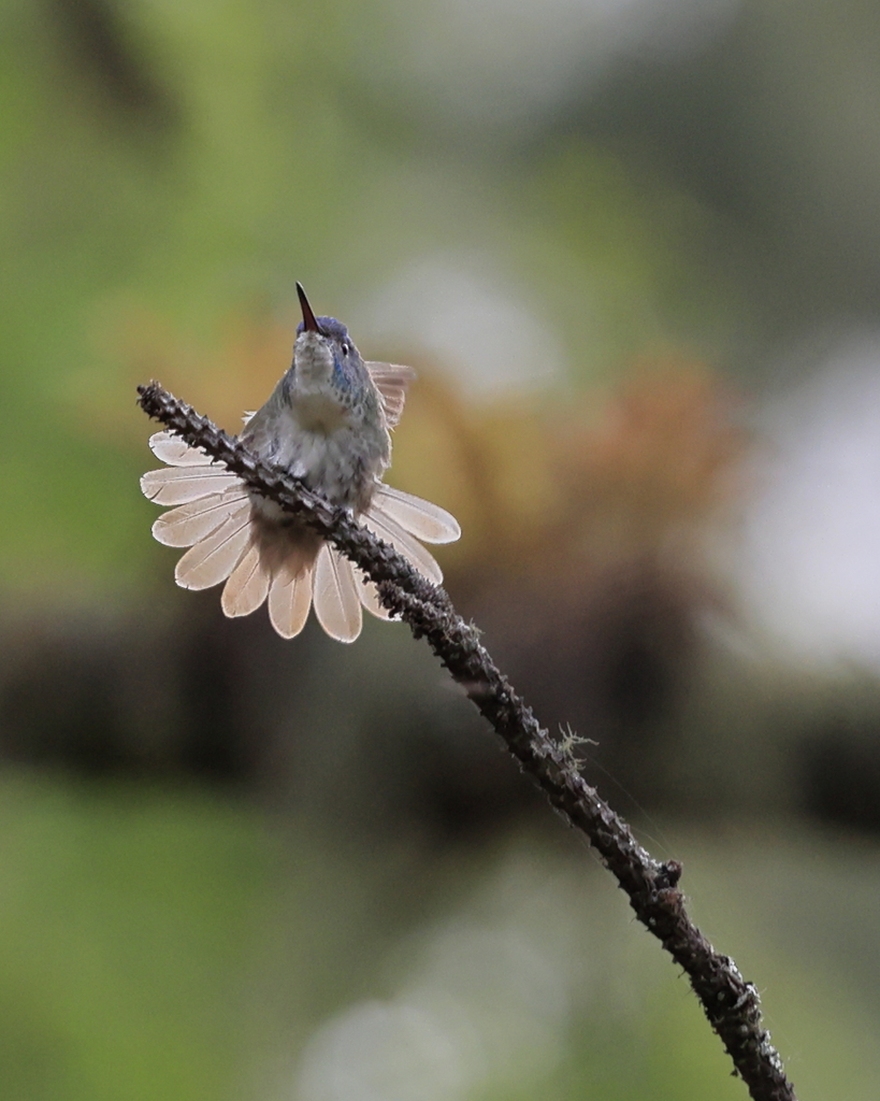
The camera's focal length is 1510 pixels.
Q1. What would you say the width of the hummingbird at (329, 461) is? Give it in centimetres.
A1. 6.4

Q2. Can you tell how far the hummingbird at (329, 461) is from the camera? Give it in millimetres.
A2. 303

